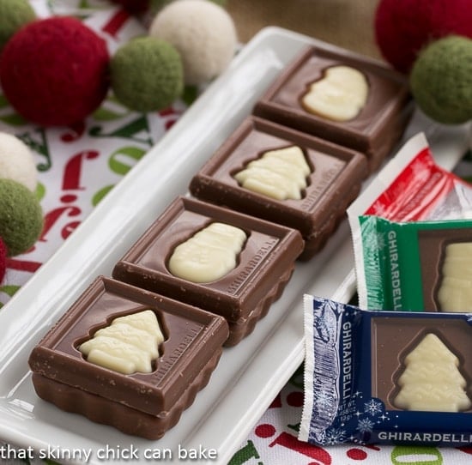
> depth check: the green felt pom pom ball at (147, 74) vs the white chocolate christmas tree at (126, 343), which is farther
green felt pom pom ball
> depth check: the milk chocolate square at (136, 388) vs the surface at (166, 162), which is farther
surface at (166, 162)
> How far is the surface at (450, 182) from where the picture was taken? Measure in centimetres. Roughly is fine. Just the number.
57
